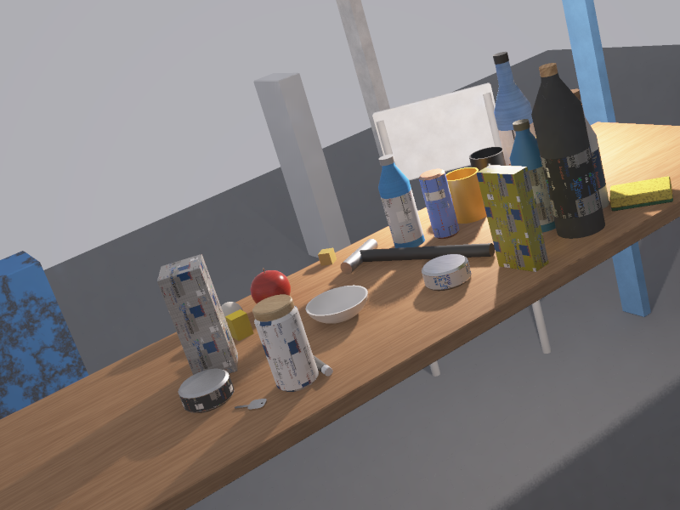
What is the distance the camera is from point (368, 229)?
4.738 metres

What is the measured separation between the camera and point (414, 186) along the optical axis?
204.78 inches

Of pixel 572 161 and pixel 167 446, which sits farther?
pixel 572 161

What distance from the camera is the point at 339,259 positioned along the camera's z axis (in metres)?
1.908

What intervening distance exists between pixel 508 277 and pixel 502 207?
0.122 metres

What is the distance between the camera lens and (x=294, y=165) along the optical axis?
4333 mm

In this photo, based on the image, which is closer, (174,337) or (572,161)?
(572,161)

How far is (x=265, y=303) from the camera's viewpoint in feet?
4.628

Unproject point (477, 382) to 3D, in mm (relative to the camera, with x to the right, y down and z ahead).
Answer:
(452, 421, 3022)

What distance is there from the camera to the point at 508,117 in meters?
1.874

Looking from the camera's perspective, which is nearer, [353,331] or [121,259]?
[353,331]

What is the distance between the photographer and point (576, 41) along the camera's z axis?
2837 mm

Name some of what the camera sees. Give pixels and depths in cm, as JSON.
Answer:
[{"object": "box", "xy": [512, 217], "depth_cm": 156.2}, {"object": "mug", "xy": [466, 195], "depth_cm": 186.8}]

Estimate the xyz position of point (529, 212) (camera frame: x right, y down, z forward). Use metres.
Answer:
(0.321, -0.071, 1.552)

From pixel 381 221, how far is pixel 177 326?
3.339 m

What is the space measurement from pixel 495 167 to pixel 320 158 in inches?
108.13

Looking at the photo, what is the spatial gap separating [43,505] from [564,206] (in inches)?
39.24

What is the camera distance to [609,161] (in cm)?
199.9
